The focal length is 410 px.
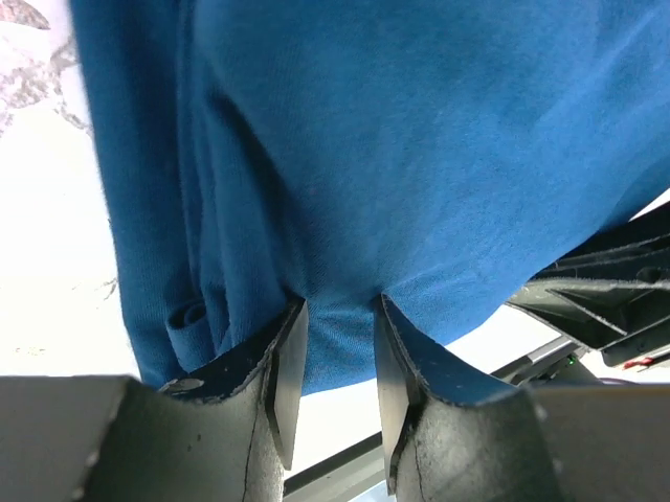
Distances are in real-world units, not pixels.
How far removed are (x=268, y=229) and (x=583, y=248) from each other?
0.587 ft

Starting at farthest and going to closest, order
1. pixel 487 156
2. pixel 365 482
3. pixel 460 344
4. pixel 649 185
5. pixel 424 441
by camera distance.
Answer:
pixel 365 482, pixel 460 344, pixel 649 185, pixel 487 156, pixel 424 441

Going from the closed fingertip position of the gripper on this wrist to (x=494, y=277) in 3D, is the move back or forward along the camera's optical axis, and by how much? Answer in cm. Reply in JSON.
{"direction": "forward", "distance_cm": 4.5}

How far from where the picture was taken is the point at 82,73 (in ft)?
0.255

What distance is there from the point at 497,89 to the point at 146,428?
12.7 centimetres

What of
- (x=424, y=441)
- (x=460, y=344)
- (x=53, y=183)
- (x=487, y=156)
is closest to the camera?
(x=424, y=441)

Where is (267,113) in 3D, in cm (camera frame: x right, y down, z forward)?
(-1.7, -3.2, 9.4)

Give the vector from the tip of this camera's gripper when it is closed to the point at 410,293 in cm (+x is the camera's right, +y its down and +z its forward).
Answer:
(3.0, -0.2, 1.8)

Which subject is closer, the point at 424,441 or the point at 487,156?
the point at 424,441

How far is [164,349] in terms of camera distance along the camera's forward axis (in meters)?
0.128

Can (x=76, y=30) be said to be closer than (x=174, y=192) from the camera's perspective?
Yes

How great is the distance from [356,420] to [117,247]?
0.242 m

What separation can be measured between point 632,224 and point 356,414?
207 mm

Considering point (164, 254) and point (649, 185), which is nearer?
point (164, 254)

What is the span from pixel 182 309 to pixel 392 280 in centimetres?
7.2

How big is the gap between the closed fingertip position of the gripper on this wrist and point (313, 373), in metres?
0.034

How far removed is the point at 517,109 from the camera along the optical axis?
13.4 cm

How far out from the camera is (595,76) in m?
0.141

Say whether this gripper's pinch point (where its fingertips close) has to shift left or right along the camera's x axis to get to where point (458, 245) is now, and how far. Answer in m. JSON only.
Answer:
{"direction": "right", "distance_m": 0.047}

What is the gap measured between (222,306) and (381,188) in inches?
2.31

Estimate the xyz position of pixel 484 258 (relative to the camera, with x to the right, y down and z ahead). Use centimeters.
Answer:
(6.2, 0.3, 17.7)

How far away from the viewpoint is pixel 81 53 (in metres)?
0.075

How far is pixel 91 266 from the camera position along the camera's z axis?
108mm

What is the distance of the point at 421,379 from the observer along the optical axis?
0.074 m

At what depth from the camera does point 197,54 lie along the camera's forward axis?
82mm

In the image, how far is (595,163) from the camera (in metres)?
0.175

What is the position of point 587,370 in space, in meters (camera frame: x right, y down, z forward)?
(0.315, 0.151, 0.518)
